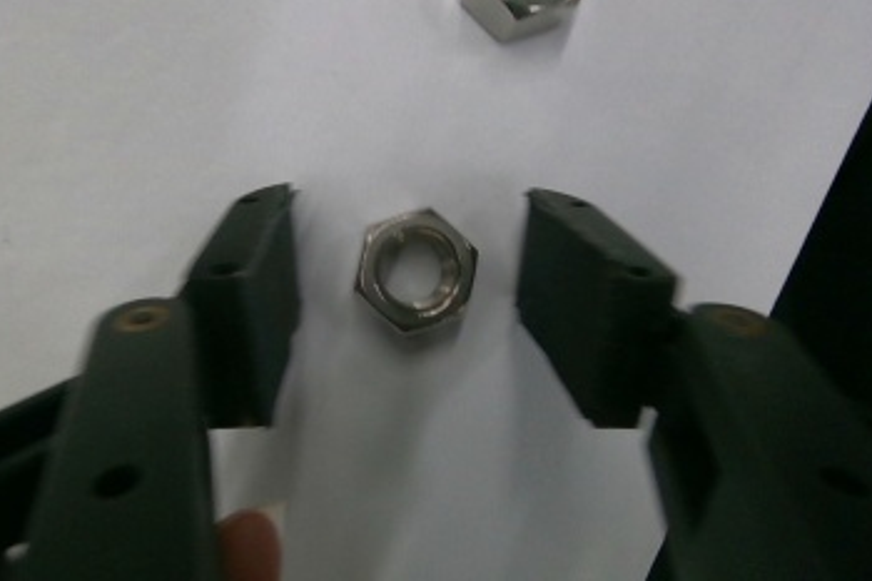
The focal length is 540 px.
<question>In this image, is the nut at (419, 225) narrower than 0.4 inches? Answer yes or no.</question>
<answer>no</answer>
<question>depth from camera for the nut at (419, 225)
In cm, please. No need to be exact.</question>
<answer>10</answer>
